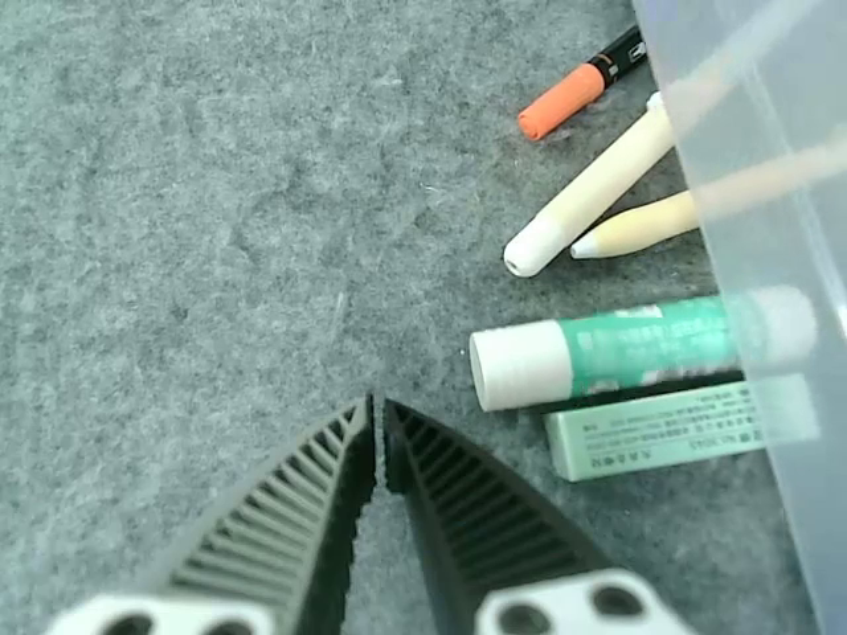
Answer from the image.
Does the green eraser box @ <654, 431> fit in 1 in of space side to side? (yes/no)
yes
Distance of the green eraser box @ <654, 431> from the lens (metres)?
approximately 0.135 m
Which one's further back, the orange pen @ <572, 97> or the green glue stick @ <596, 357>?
the orange pen
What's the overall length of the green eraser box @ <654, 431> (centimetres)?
approximately 4.7 cm
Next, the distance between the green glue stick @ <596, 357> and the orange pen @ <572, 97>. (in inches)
approximately 3.0 in
